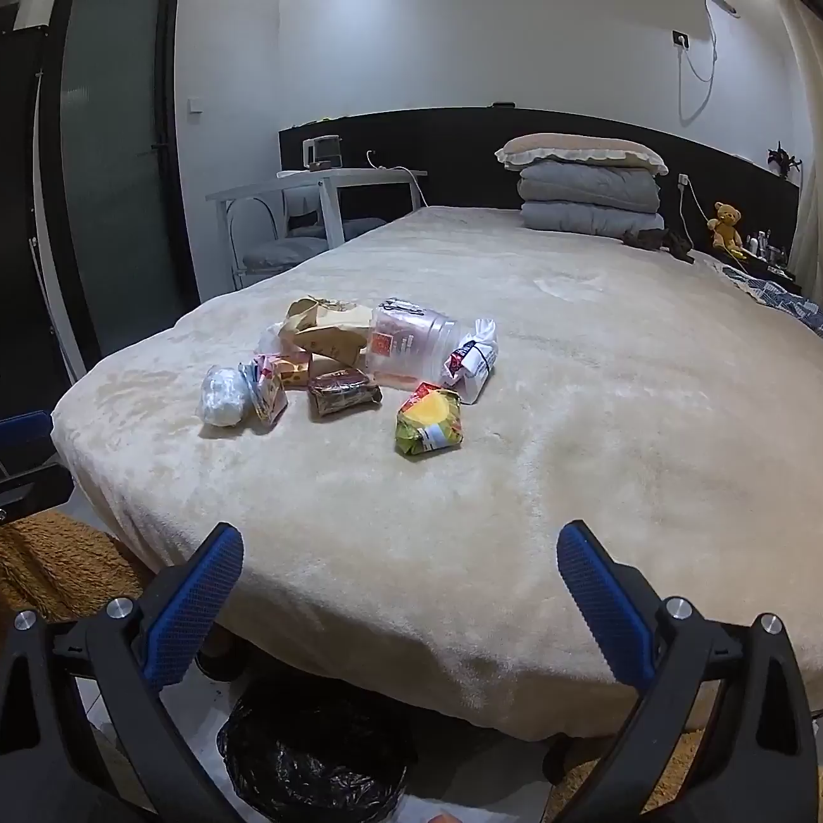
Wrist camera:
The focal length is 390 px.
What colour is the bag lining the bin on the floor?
Black.
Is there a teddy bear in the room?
Yes, near the head of the bed.
Give me the depth of the yellow-green packet near (429, 423).
~28.5 centimetres
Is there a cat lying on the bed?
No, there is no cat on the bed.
